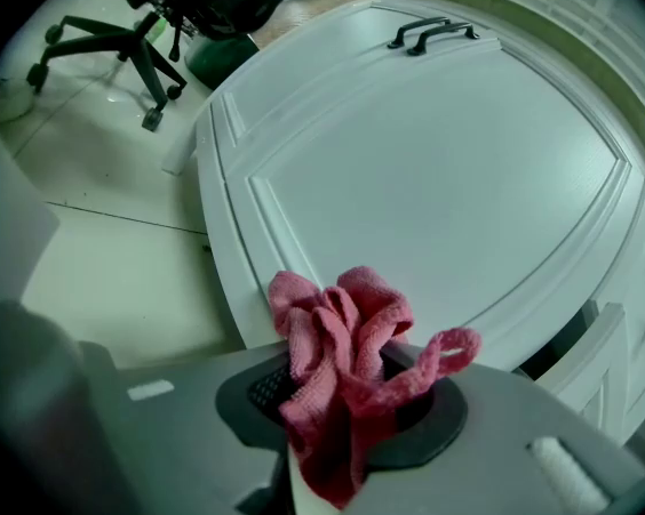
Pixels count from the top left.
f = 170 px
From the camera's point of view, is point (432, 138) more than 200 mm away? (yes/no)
No.

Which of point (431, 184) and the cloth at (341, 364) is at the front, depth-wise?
cloth at (341, 364)

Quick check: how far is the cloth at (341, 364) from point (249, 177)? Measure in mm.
180

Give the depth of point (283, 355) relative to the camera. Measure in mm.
80

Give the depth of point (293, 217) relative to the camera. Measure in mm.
142

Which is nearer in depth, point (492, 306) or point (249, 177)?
point (492, 306)

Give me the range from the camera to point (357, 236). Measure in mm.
118

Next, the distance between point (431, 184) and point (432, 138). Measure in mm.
40

